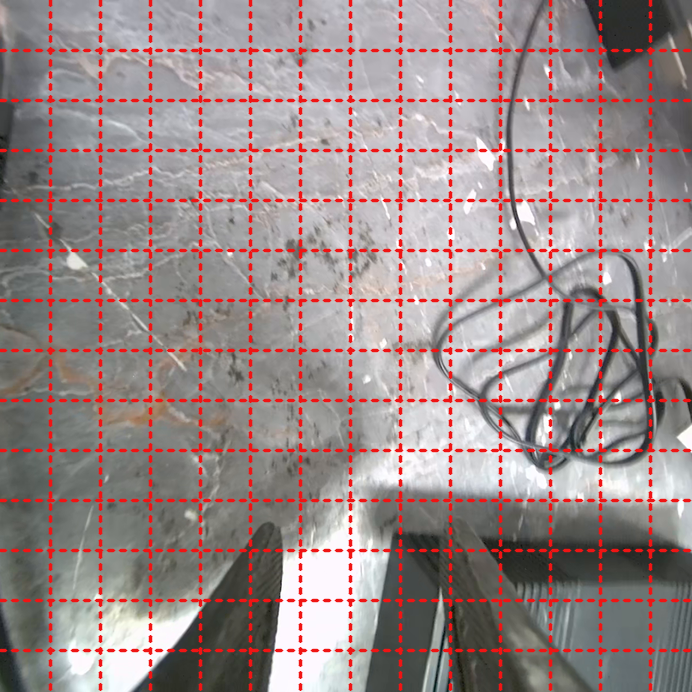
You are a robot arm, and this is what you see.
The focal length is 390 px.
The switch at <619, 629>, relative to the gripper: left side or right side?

Right.

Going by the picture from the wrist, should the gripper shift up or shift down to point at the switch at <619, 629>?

Down.

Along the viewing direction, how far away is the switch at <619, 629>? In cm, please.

12.2 cm.

